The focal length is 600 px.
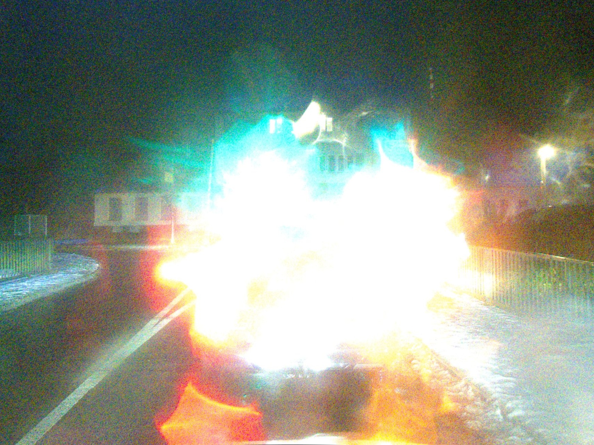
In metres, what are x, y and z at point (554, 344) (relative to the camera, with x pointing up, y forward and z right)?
(-1.35, 6.98, 2.98)

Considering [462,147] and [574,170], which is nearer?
[574,170]

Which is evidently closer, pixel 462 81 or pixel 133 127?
pixel 462 81

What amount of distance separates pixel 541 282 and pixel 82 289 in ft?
32.6

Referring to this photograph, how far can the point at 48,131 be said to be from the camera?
64.9 metres

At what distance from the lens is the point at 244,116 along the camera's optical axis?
50.1 metres

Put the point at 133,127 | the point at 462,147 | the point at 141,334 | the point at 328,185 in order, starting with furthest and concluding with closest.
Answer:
the point at 133,127
the point at 328,185
the point at 462,147
the point at 141,334

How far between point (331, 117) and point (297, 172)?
511cm

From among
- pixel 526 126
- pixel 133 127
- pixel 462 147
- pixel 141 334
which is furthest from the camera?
pixel 133 127

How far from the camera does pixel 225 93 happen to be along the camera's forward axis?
2123 inches

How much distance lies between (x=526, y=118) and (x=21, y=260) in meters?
13.0

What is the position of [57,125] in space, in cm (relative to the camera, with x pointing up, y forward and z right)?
(1083, 6990, -2815)

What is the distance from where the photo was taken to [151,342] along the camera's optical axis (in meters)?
7.60

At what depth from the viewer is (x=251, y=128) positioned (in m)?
50.1

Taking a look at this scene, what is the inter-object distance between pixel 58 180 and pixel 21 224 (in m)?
50.4

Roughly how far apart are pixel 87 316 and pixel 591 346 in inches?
291

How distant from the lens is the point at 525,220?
51.7 ft

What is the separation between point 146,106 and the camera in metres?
68.7

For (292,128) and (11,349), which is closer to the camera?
(11,349)

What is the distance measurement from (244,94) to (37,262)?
1574 inches

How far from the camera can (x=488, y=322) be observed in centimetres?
828

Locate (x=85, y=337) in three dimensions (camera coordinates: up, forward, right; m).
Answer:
(-1.49, 8.09, -2.86)

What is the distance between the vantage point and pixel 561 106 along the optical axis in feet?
52.5
